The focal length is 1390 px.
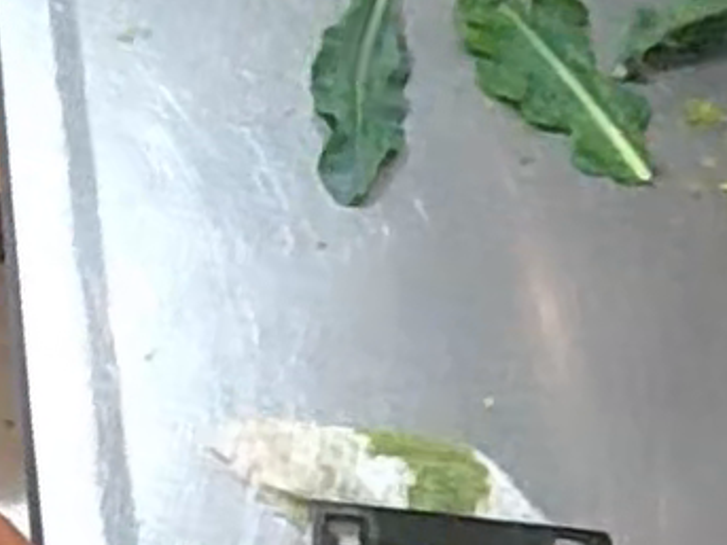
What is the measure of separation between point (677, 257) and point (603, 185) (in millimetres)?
47

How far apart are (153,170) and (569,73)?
201 millimetres

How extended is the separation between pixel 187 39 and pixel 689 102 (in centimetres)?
24.1

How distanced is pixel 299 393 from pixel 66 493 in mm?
106

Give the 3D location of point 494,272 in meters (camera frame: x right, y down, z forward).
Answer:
(0.059, 0.000, 0.631)

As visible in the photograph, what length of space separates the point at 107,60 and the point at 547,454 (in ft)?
0.891

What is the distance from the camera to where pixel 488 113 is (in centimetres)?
65.4

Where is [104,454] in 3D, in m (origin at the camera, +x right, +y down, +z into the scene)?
(-0.108, 0.076, 0.581)

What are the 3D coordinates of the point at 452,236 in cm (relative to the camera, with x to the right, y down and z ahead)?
(4.0, -1.7, 63.6)

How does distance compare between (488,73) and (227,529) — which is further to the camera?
(488,73)

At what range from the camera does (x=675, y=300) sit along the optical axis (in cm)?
63.3

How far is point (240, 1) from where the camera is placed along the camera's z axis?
2.175ft

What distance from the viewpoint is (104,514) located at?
1.885 ft

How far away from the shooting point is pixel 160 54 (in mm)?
653

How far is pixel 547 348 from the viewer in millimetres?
615

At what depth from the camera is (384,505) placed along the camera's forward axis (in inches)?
22.33

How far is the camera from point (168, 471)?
1.897 feet

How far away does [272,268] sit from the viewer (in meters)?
0.622

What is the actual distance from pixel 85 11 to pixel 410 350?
22.6 centimetres

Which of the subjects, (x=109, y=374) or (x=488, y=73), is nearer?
(x=109, y=374)

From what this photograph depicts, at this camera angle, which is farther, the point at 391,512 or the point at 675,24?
the point at 675,24
